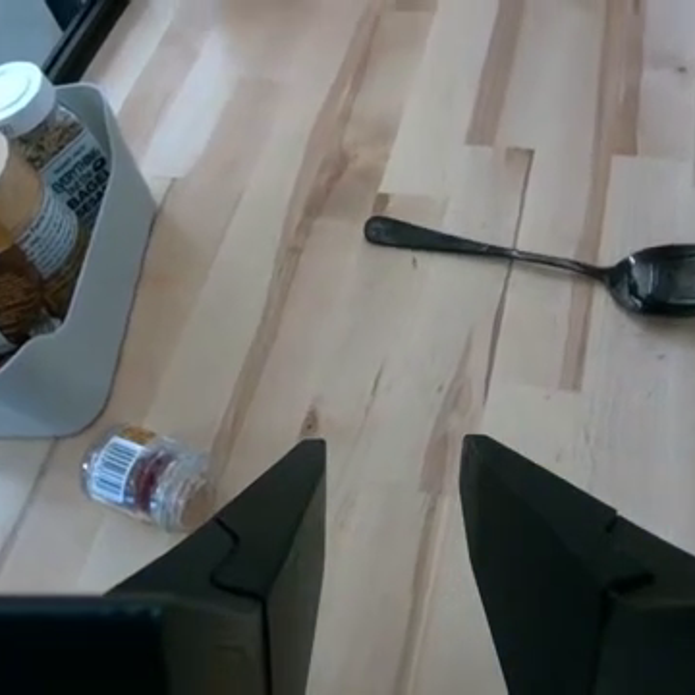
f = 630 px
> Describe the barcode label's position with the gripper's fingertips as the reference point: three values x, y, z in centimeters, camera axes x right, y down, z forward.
[-11.1, 2.7, 18.0]
